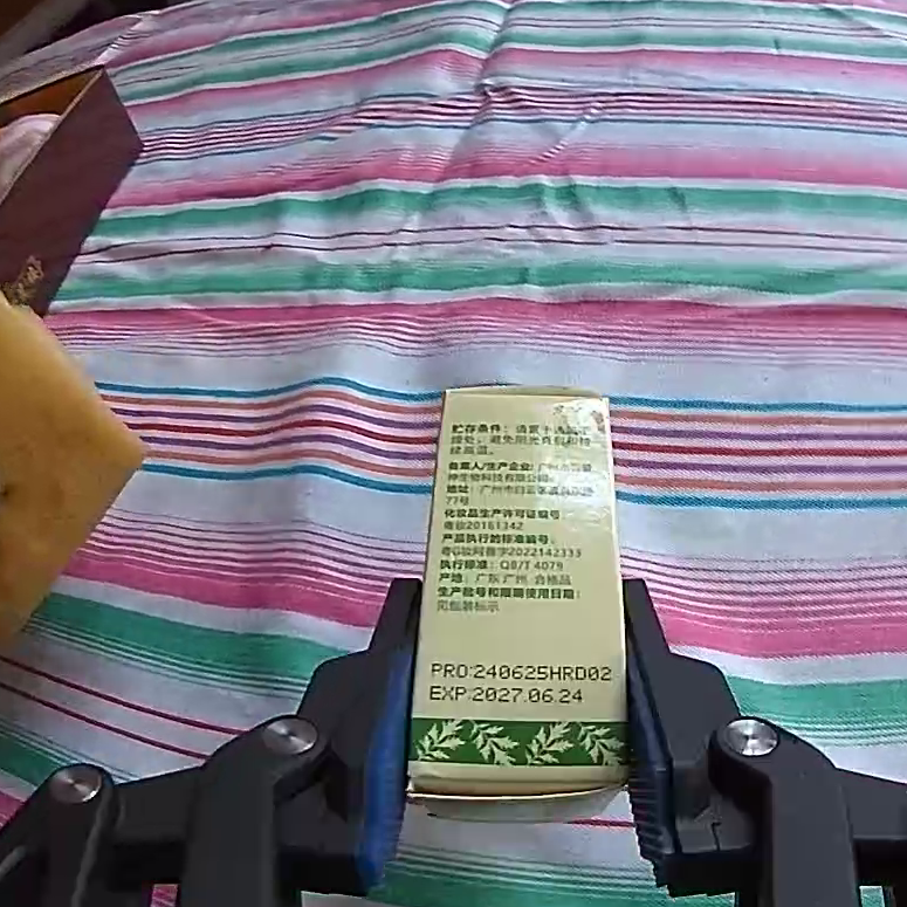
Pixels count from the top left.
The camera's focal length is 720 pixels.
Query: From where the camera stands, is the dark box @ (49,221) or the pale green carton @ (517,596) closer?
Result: The pale green carton
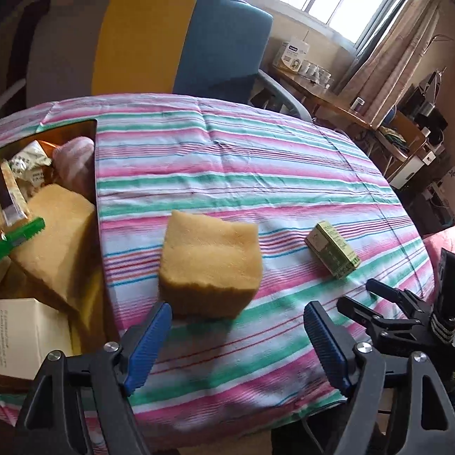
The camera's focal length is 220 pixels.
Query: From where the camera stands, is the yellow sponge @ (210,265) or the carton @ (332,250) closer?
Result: The yellow sponge
